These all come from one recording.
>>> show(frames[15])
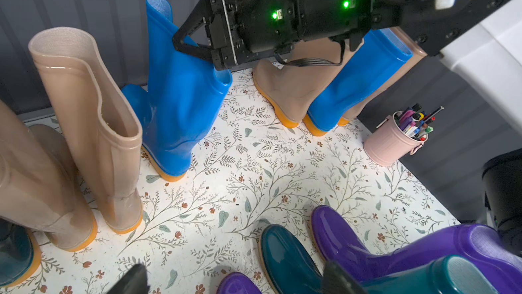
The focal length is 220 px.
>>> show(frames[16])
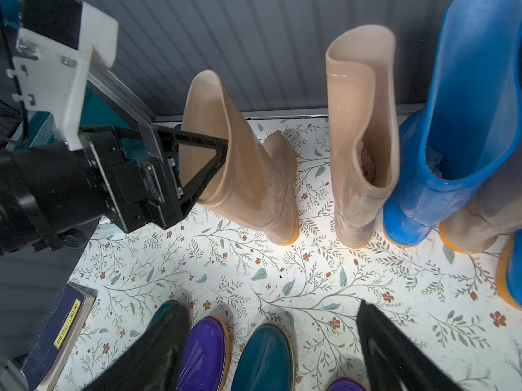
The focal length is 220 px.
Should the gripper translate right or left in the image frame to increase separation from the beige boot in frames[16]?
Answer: Left
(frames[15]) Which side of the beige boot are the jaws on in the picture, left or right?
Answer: Right
